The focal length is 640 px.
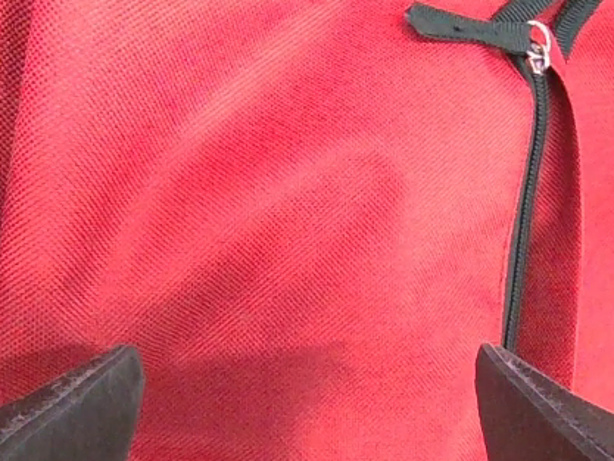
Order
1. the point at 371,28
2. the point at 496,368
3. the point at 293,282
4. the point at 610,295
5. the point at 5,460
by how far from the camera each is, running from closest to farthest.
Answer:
the point at 5,460 → the point at 496,368 → the point at 293,282 → the point at 371,28 → the point at 610,295

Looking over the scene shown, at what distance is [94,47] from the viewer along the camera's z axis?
0.470 ft

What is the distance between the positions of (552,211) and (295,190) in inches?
3.55

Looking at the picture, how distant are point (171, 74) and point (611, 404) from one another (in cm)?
19.1

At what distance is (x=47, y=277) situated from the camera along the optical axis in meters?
0.139

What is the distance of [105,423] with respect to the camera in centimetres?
12.3

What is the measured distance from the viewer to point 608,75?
23.9 cm

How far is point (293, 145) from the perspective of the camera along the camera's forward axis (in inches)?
6.53

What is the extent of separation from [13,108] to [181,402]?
76 millimetres

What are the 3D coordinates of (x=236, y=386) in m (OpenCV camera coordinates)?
(-0.017, 0.038, 0.155)

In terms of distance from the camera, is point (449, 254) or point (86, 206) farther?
point (449, 254)

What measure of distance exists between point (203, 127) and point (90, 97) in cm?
2.7

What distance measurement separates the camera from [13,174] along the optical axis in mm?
137

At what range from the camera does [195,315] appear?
0.496 feet

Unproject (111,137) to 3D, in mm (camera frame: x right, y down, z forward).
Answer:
(-44, -20, 147)

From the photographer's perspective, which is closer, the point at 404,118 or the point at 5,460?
the point at 5,460

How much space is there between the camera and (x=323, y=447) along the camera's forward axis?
0.162m

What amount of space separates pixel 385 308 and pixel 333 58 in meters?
0.069

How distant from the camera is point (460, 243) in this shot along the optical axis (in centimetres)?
18.5

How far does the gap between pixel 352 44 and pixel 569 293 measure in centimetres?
10.1

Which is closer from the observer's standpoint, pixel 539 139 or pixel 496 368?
pixel 496 368

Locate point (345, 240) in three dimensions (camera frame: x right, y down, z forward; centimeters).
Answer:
(1.0, 0.3, 16.8)

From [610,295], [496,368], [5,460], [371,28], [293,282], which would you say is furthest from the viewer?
[610,295]
